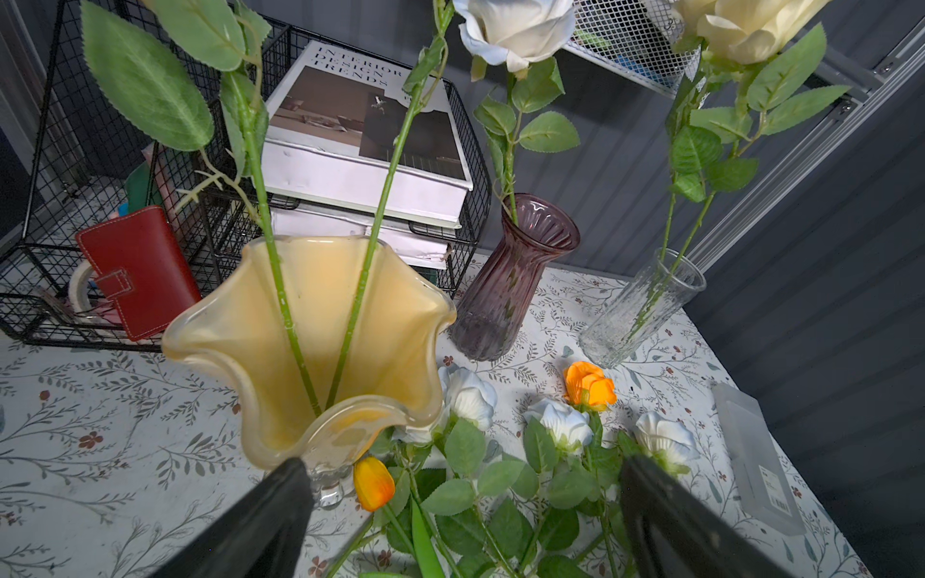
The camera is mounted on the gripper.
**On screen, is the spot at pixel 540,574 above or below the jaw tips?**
below

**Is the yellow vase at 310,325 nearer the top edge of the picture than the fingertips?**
yes

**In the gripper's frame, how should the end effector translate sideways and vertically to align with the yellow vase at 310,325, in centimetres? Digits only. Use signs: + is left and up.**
[11.5, -4.6]

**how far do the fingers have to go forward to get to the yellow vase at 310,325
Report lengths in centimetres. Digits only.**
14.4

